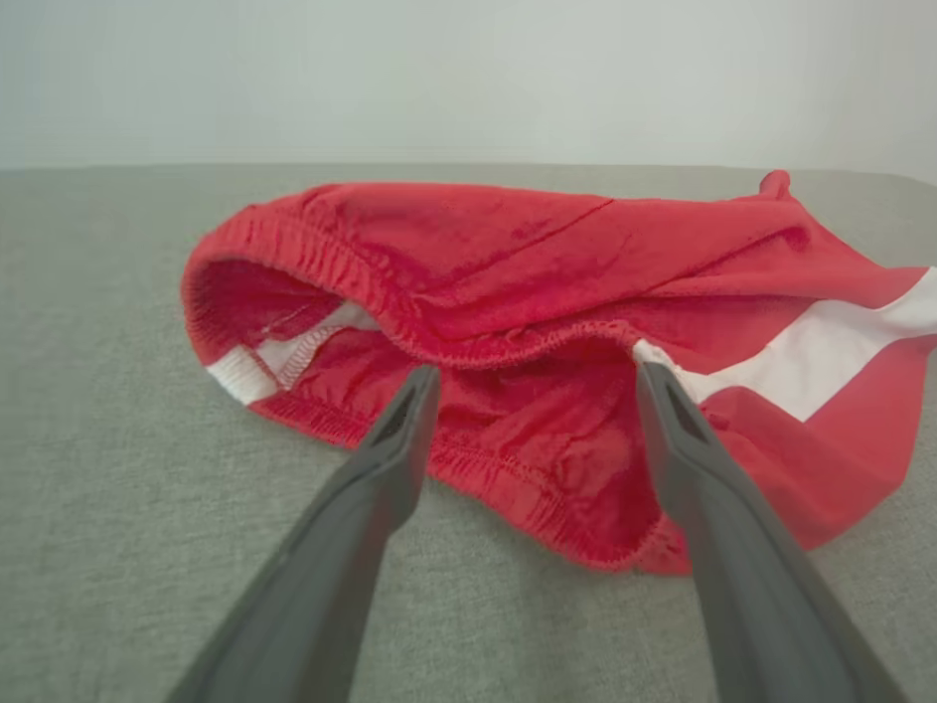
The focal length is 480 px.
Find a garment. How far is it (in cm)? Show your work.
Pixel: (527, 288)
Endpoints: (575, 194), (585, 564)
Size in pixels = sqrt((585 - 575)^2 + (564 - 194)^2) = 370 px
Real size ≈ 12.6 cm
Distance = focal length * real size / size in pixels = 480 * 12.6 / 370 = 16.3 cm
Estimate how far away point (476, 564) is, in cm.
15.0
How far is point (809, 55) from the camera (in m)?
0.588
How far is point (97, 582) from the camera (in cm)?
12.9
